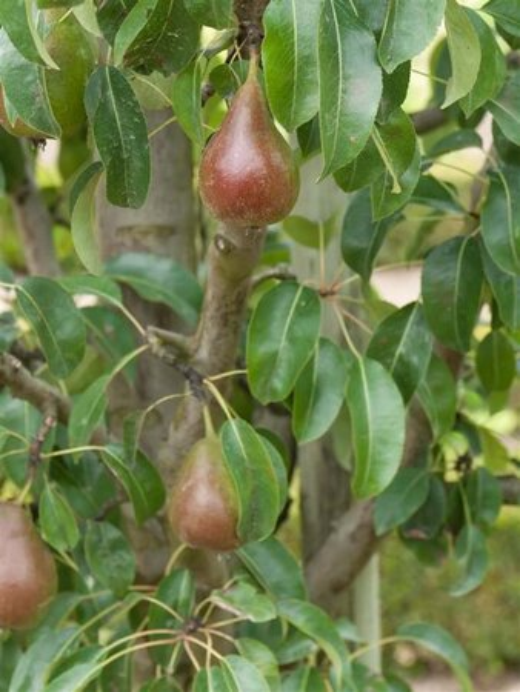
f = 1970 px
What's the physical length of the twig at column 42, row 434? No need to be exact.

In the real world, the longest dimension of the twig at column 42, row 434 is about 2 inches.

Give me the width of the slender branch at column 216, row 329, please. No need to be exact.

The width of the slender branch at column 216, row 329 is 1 inch.

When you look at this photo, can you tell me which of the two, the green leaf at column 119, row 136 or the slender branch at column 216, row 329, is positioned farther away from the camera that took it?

Between the slender branch at column 216, row 329 and the green leaf at column 119, row 136, the one that lies farther from the camera is the slender branch.

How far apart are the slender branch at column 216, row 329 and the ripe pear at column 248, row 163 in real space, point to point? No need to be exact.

The estimated distance from the ripe pear at column 248, row 163 to the slender branch at column 216, row 329 is 11 inches.

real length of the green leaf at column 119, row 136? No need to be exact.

In real life, the green leaf at column 119, row 136 is about 3 inches long.

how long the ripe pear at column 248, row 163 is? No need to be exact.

End to end, the ripe pear at column 248, row 163 spans about 3 inches.

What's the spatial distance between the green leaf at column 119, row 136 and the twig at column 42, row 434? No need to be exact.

distance from the green leaf at column 119, row 136 to the twig at column 42, row 434 is roughly 12 inches

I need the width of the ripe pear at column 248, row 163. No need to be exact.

The ripe pear at column 248, row 163 is roughly 2 inches across.

